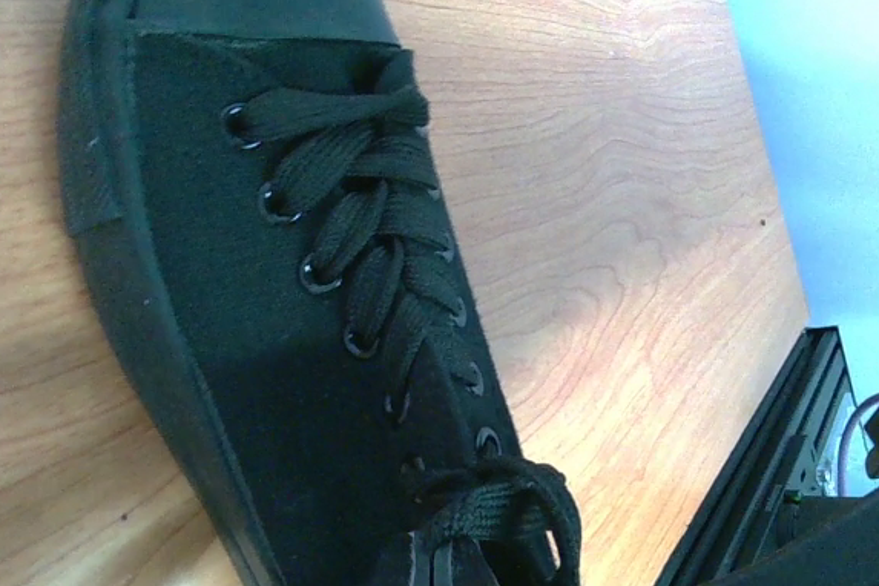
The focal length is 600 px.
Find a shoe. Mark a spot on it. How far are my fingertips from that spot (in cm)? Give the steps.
Where the fingertips would meet: at (433, 572), depth ≈ 9.5 cm
Shoe: at (258, 226), depth ≈ 12.1 cm
Forward = object depth − fingertip depth = 12.1 − 9.5 = 2.6 cm
Right of the fingertips ≈ -3.5 cm
Down from the fingertips ≈ -6.1 cm
Straight-line distance = √(forward² + right² + down²) = √(2.6² + (-3.5)² + (-6.1)²) = 7.5 cm
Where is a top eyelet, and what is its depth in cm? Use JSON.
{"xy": [230, 114], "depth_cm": 11.9}
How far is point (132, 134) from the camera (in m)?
0.113
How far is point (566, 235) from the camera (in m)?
0.276
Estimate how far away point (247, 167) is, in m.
0.120
